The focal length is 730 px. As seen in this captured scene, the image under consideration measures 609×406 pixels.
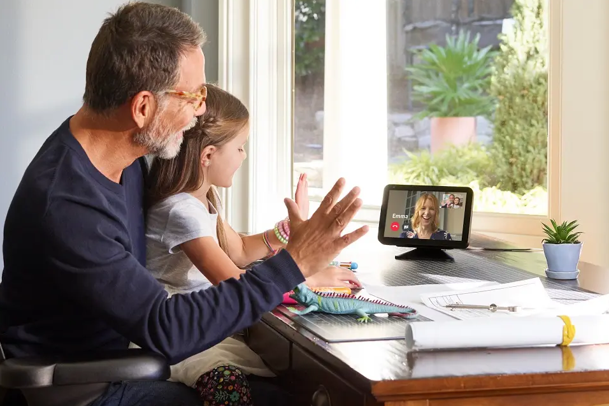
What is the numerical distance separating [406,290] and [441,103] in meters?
1.61

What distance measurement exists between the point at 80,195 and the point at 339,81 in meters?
2.11

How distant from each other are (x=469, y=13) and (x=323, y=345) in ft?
6.85

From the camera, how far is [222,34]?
2967mm

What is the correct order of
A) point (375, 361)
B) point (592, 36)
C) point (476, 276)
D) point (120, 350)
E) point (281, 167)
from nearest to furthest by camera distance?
point (375, 361), point (120, 350), point (476, 276), point (592, 36), point (281, 167)

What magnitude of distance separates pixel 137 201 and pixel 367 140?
1659 millimetres

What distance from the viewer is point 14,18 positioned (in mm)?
2656

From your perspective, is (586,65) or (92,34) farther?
(92,34)

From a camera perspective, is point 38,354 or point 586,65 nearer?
point 38,354

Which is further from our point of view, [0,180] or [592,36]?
[0,180]

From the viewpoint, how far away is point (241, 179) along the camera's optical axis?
301 centimetres

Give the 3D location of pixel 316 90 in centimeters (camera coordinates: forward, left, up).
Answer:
(323, -5, 49)

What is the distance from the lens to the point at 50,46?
8.97 ft

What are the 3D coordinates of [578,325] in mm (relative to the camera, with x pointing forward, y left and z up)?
(1039, -387, -173)

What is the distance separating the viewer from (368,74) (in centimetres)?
313

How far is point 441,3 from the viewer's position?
2919mm

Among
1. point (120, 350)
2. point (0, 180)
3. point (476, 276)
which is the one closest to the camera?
point (120, 350)

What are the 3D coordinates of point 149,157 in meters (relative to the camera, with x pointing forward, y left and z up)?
(2.11, 0.45, 0.13)

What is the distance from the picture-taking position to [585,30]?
223 centimetres

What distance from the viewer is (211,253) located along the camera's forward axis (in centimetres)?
160

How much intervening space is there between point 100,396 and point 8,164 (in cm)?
174

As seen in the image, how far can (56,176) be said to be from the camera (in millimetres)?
1196

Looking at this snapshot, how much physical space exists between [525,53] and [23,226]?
196 centimetres
